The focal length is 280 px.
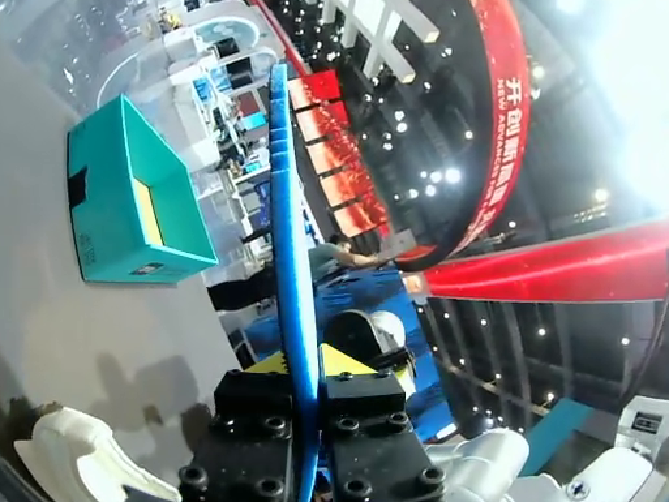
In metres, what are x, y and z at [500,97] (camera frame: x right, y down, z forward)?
(2.409, -2.173, 2.976)

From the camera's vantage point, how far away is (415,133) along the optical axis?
5.72 metres

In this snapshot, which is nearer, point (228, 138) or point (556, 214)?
point (556, 214)

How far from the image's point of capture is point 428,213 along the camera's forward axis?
6396 millimetres

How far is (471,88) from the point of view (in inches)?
153.42

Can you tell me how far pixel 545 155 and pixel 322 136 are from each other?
551.1cm

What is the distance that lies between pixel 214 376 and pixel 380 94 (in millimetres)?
7088

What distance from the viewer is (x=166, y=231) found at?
65.1cm

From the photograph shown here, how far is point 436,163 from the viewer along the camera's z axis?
5.56 m

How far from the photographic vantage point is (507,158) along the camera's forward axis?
147.60 inches

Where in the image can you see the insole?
(283, 194)

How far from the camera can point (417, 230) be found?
274.52 inches

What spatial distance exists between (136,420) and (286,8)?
9.91m

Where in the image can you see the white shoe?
[73,457]

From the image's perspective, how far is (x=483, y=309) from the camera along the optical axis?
5.79m

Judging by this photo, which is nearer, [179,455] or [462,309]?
[179,455]

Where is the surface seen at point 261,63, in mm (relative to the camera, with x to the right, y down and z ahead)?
(-1679, -4441, 5263)

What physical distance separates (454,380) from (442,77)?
7.69 meters
